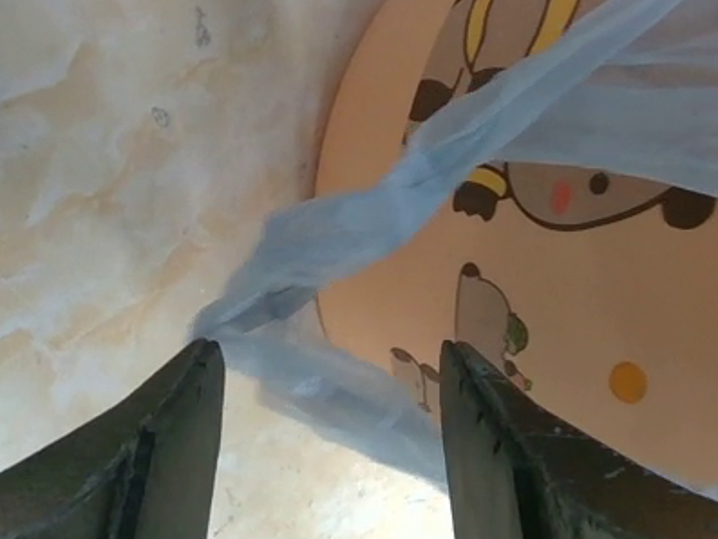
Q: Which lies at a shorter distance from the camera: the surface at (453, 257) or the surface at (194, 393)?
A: the surface at (194, 393)
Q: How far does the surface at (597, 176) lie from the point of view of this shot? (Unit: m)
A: 0.149m
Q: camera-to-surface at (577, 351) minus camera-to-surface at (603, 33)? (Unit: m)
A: 0.026m
